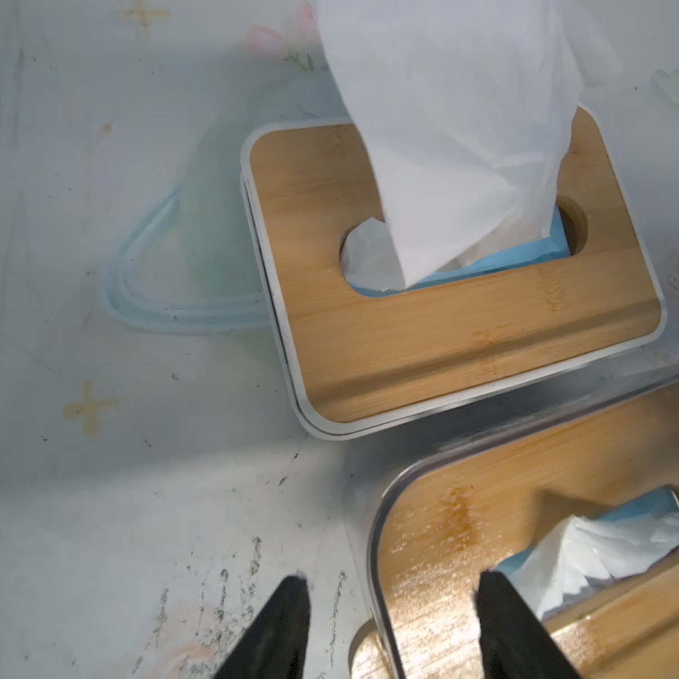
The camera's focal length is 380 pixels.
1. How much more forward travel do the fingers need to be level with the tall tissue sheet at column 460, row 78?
Looks like 1.8 inches.
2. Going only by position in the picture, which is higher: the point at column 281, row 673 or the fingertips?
In the picture, the fingertips appear higher than the point at column 281, row 673.
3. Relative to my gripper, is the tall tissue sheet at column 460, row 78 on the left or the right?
Right, I think.
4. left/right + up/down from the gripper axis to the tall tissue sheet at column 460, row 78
It's 0.6 inches to the right and 4.1 inches up.
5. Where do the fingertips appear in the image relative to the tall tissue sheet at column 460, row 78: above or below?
In the image, the fingertips are below the tall tissue sheet at column 460, row 78.
